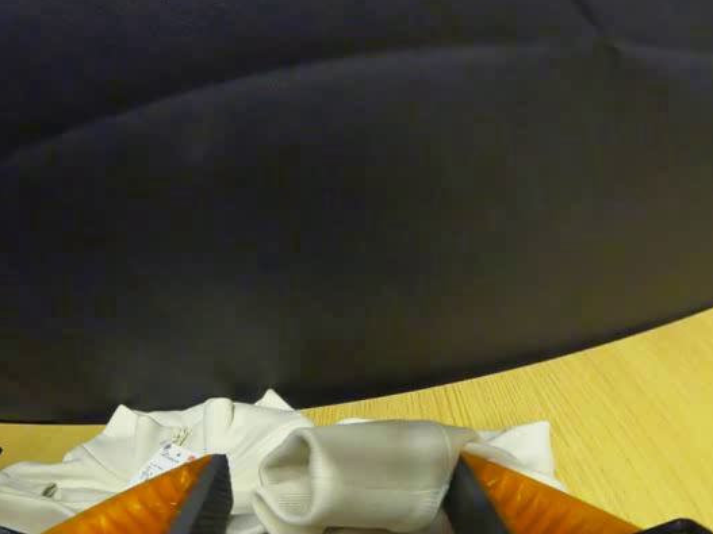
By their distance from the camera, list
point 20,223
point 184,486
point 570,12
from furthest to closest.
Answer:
point 20,223 → point 570,12 → point 184,486

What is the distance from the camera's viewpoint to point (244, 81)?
0.516 ft

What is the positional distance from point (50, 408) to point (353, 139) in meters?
0.373

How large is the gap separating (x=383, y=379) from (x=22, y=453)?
37.1 cm

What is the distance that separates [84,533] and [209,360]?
0.194 meters

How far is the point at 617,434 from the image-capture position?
20.4 centimetres

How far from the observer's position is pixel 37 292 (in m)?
0.213

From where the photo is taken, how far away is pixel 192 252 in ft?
0.677

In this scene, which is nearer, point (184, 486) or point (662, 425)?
point (184, 486)

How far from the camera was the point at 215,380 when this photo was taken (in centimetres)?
27.8

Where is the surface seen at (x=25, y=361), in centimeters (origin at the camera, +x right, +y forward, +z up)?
(-25.6, 25.7, -8.3)

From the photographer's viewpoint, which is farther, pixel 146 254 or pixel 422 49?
pixel 146 254

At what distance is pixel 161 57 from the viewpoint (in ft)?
0.476

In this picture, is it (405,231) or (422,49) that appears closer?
(422,49)

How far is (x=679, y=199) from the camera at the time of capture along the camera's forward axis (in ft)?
0.658

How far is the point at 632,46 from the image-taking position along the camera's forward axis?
15.0 cm

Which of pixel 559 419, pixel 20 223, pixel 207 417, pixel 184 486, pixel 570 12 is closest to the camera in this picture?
pixel 184 486

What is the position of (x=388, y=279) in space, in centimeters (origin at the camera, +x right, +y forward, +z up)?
(1.7, 22.6, -0.7)

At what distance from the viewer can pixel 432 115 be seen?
0.173 meters

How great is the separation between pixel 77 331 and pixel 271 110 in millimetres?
204

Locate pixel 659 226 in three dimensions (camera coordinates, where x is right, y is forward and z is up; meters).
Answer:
(0.182, 0.212, 0.028)

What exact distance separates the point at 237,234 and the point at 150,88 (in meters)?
0.089

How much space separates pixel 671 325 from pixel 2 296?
47.9cm
